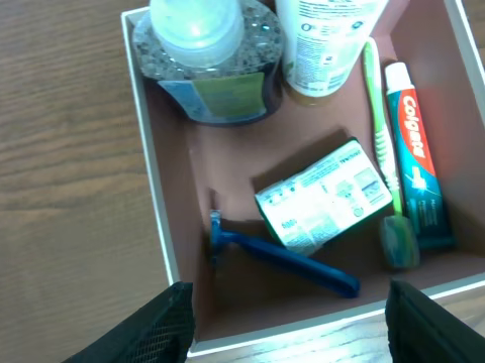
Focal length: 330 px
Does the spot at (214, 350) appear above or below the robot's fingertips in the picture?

below

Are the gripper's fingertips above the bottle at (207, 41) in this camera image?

no

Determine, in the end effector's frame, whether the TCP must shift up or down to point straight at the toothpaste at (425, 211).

down

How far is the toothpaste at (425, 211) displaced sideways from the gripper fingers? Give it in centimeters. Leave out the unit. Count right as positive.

10.7

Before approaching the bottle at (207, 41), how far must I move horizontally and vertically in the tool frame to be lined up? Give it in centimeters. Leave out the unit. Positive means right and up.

(-3.4, 6.4)

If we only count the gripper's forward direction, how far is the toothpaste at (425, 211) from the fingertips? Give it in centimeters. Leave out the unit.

14.1

